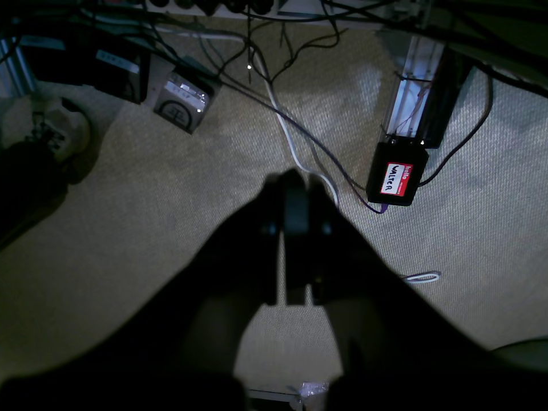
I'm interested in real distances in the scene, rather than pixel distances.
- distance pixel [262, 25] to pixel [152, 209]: 0.579 meters
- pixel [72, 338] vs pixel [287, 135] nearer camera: pixel [287, 135]
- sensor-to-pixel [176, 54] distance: 0.667 meters
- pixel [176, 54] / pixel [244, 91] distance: 0.157 meters
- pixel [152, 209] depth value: 0.919 meters
